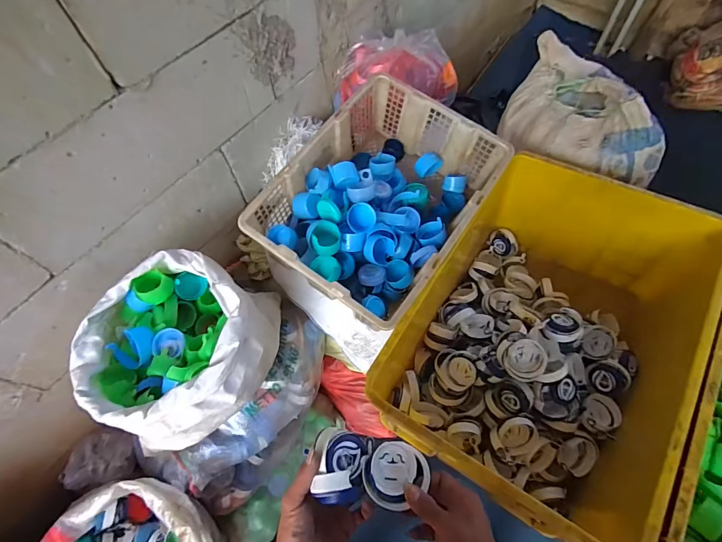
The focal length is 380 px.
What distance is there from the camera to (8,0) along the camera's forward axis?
461mm

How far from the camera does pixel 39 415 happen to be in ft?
2.672

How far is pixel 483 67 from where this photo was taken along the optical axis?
2120 millimetres

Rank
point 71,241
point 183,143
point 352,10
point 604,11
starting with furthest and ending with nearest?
point 604,11
point 352,10
point 183,143
point 71,241

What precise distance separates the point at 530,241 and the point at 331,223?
612 millimetres

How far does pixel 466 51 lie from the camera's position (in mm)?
1797

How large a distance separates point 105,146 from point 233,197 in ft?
1.098

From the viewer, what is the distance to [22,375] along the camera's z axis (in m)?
0.743

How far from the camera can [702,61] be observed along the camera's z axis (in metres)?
1.883

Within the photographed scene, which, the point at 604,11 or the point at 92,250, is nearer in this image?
the point at 92,250

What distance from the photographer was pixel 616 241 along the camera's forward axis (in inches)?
34.20

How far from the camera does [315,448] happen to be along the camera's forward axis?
0.436 meters

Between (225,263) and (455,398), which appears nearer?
(455,398)

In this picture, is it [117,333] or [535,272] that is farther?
[535,272]

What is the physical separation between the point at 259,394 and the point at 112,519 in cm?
38.4

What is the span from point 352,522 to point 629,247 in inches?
32.22

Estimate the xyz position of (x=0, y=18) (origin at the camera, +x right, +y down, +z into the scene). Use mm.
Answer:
(-442, -311, 463)

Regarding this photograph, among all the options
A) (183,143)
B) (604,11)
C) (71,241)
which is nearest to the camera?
(71,241)

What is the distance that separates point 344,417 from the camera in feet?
3.948

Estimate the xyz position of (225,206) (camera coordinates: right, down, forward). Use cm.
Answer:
(-34.2, -16.3, 95.2)

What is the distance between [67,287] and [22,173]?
24.1 cm

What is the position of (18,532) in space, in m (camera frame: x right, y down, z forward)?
(-0.808, 0.616, 0.887)

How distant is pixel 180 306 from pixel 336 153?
477 mm
